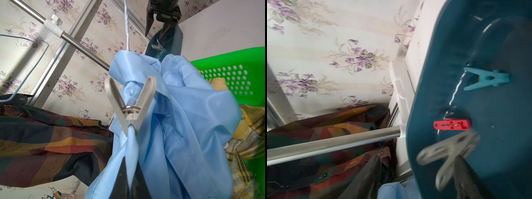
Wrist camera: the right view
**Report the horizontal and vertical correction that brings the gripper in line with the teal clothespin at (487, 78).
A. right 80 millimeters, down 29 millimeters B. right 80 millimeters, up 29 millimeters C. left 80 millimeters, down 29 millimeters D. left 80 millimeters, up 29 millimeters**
B

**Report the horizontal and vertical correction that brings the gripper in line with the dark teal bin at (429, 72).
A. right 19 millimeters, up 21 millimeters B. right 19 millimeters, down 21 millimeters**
A

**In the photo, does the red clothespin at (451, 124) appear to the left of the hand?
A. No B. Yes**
A

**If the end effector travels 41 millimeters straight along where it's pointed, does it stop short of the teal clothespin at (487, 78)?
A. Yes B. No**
A

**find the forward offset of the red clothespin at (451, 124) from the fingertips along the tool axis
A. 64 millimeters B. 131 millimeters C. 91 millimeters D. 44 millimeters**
C

